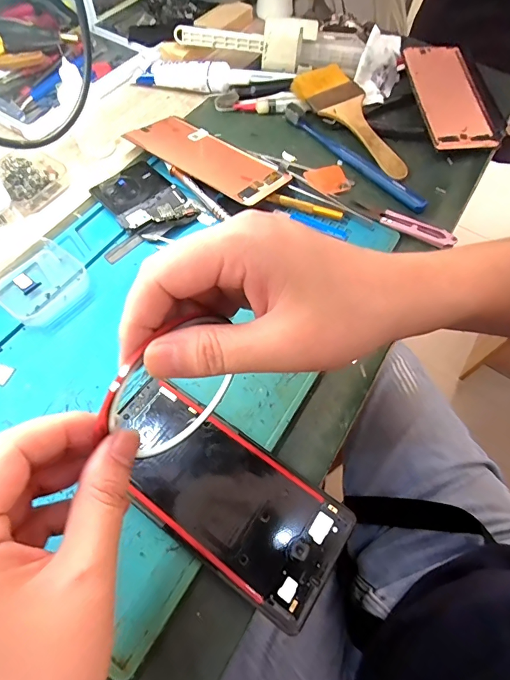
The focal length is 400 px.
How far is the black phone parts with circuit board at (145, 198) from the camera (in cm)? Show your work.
Edge pixels: (91, 190), (200, 214)
Actual size parallel to the image plane ≈ 10.1 cm
Size in pixels = √((200 - 91)² + (214 - 190)²) = 112 px
Distance from the camera = focal length · actual size / size in pixels = 400 · 10.1 / 112 = 36.1 cm
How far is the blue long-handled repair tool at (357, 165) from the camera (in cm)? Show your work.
Edge pixels: (286, 109), (423, 211)
Actual size parallel to the image plane ≈ 17.5 cm
Size in pixels = √((423 - 286)² + (211 - 109)²) = 171 px
Distance from the camera = focal length · actual size / size in pixels = 400 · 17.5 / 171 = 40.9 cm
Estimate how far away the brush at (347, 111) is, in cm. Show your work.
Edge pixels: (295, 76), (408, 174)
Actual size parallel to the image plane ≈ 15.9 cm
Size in pixels = √((408 - 295)² + (174 - 76)²) = 150 px
Distance from the camera = focal length · actual size / size in pixels = 400 · 15.9 / 150 = 42.4 cm
